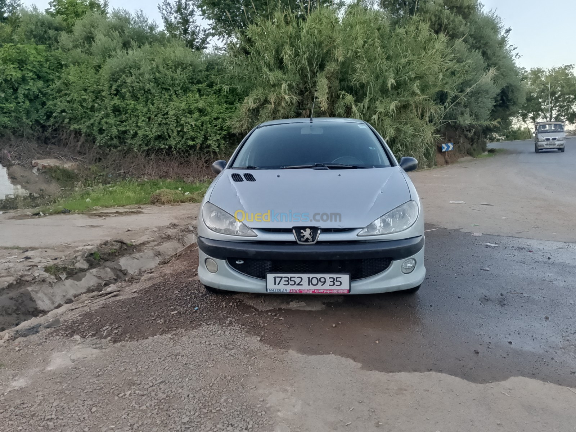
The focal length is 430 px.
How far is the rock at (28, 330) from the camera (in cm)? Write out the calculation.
Edges: (15, 335), (40, 326)
Physical size ≈ 20.2 cm
Size in the image = √((40 - 15)² + (335 - 326)²) = 27 px
Distance = focal length · physical size / size in the image = 430 · 20.2 / 27 = 321.7 cm
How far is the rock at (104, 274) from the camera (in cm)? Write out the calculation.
Edges: (89, 270), (116, 277)
Physical size ≈ 29.1 cm
Size in the image = √((116 - 89)² + (277 - 270)²) = 28 px
Distance = focal length · physical size / size in the image = 430 · 29.1 / 28 = 446.9 cm
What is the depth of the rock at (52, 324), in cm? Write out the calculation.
Edges: (42, 326), (60, 321)
Physical size ≈ 15.2 cm
Size in the image = √((60 - 42)² + (326 - 321)²) = 19 px
Distance = focal length · physical size / size in the image = 430 · 15.2 / 19 = 344.0 cm
